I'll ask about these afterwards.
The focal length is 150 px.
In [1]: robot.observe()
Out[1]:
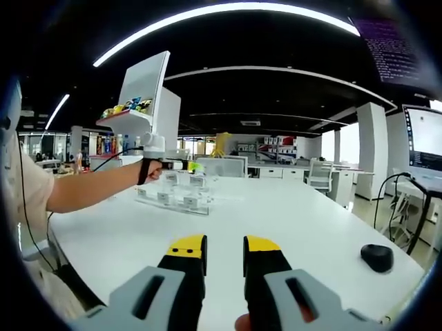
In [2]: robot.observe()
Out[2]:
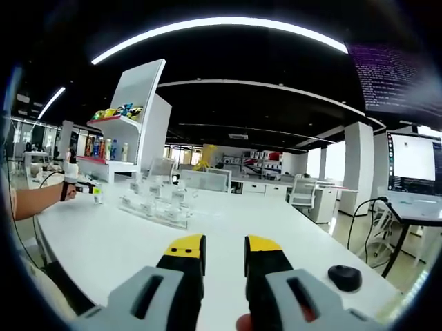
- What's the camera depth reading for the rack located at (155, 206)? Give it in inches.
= 19.0
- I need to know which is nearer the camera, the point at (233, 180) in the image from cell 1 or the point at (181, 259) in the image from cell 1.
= point at (181, 259) in the image from cell 1
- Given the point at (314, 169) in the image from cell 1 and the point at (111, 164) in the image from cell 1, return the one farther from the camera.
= point at (314, 169) in the image from cell 1
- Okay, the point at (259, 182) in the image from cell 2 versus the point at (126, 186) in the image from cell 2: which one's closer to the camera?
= point at (126, 186) in the image from cell 2
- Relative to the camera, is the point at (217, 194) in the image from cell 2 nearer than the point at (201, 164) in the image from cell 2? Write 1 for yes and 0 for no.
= 1
